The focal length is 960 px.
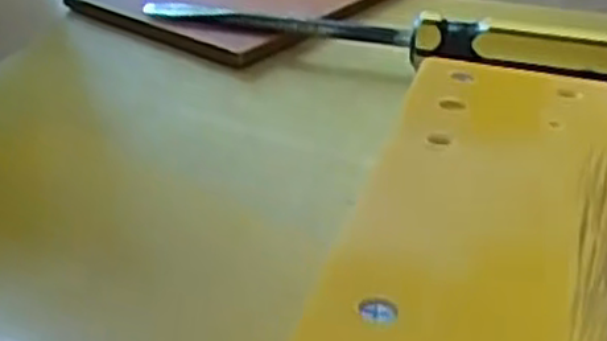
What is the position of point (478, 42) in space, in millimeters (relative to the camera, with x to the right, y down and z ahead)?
(53, -39, 291)

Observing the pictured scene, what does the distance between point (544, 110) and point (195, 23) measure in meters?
0.143

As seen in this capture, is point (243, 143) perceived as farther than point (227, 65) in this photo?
No

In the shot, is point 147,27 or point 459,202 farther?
point 147,27

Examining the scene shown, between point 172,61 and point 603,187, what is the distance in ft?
0.559

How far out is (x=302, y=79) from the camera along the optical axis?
302 millimetres

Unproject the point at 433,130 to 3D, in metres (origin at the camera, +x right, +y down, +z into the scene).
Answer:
(0.026, -0.008, 0.194)

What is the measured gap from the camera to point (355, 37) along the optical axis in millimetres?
307

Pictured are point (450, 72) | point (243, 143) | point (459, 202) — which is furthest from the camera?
point (243, 143)

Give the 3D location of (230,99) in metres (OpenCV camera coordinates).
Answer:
(-0.022, -0.021, 0.282)

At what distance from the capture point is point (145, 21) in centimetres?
32.0

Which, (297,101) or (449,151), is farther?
(297,101)

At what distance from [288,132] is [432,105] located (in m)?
0.073

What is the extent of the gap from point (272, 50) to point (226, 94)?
0.100 feet

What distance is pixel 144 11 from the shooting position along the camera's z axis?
12.68 inches

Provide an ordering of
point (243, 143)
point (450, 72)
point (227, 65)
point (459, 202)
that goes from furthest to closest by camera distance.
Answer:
point (227, 65) > point (243, 143) > point (450, 72) > point (459, 202)

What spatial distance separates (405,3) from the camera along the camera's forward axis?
360mm

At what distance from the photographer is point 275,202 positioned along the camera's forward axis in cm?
24.6

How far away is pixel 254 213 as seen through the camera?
24.3 cm

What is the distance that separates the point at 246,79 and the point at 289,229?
72 millimetres

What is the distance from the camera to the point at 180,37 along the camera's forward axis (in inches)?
12.23

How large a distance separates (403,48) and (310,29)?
1.19 inches

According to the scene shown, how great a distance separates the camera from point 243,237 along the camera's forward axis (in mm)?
234
